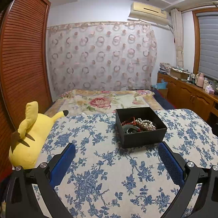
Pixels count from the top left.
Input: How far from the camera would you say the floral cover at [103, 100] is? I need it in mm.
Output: 1238 mm
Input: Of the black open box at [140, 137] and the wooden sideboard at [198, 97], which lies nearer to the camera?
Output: the black open box
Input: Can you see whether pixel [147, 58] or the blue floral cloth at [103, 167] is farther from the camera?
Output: pixel [147, 58]
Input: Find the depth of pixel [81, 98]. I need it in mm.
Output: 1277 mm
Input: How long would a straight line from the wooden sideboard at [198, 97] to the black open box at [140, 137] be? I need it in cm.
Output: 145.5 cm
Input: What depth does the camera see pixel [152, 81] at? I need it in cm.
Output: 221.6 cm
